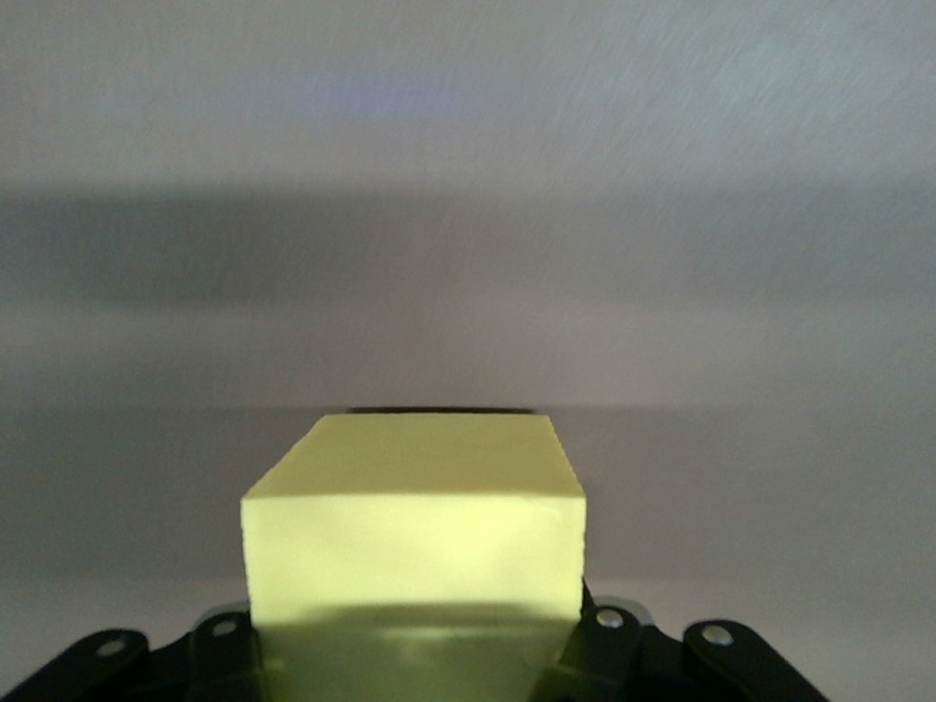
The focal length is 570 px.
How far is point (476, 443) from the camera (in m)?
0.134
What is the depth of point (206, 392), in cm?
16.6
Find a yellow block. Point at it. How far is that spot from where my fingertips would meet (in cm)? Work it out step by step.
Where the fingertips would meet: pixel (434, 559), depth ≈ 16.4 cm
Yellow block: pixel (414, 541), depth ≈ 10.2 cm
Forward = object depth − fingertip depth = 10.2 − 16.4 = -6.2 cm
Right of the fingertips ≈ 0.0 cm
Down from the fingertips ≈ -2.6 cm
Total distance = √(forward² + right² + down²) = √((-6.2)² + 0.0² + (-2.6)²) = 6.7 cm
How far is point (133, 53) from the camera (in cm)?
13.7
